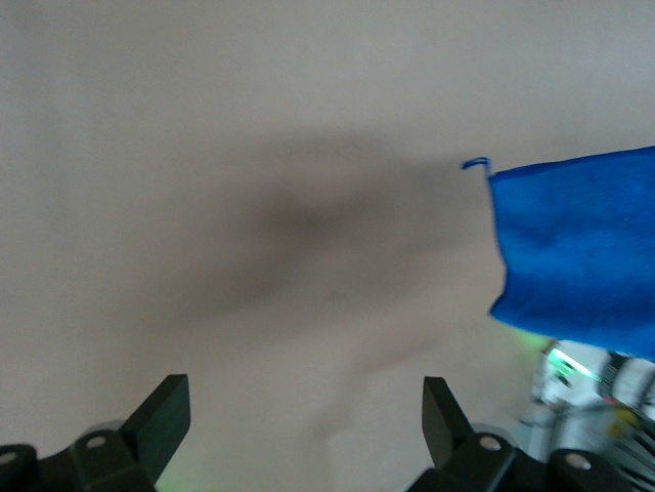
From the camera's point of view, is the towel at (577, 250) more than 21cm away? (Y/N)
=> Y
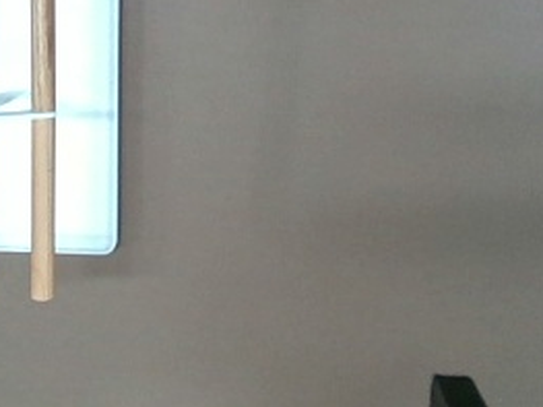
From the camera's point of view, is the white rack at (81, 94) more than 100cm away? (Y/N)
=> N
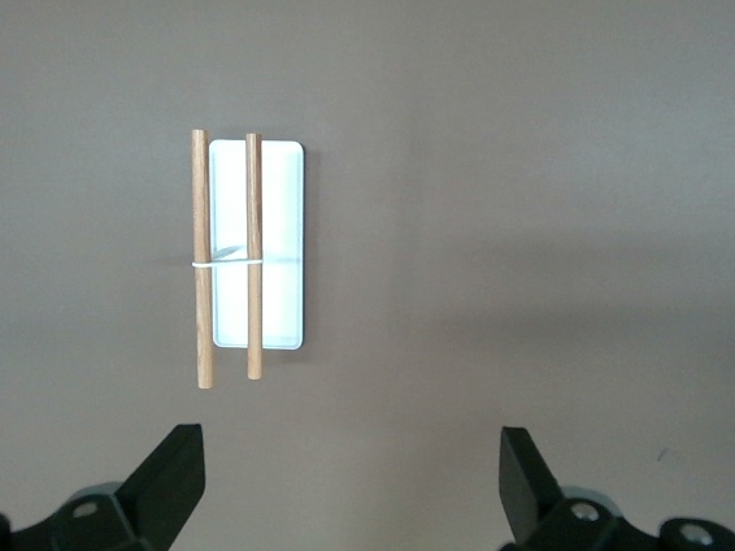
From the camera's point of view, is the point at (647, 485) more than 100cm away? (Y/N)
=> N
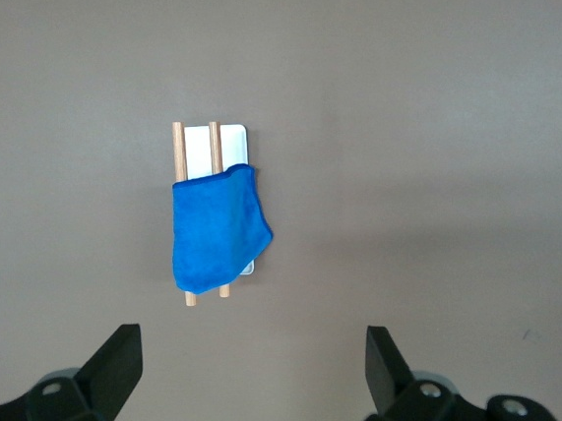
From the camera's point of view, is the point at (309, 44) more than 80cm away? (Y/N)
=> N
